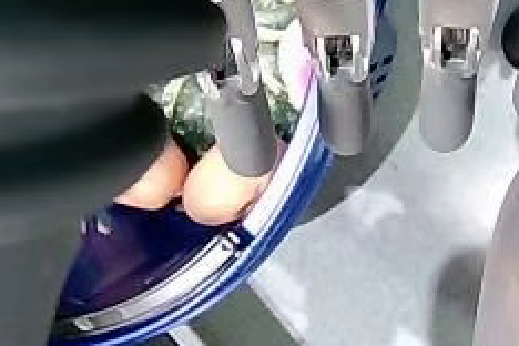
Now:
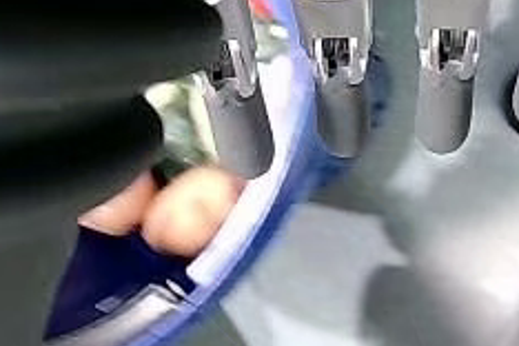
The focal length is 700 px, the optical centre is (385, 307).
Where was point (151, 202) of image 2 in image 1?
[187, 177]
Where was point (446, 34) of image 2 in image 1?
on the gripper
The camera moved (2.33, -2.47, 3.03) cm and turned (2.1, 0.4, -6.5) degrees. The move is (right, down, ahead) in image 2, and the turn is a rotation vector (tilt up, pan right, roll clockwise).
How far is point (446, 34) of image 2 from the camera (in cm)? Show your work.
In image 1: it moves with the camera, so can't triangulate
Depth ≈ 15.2 cm
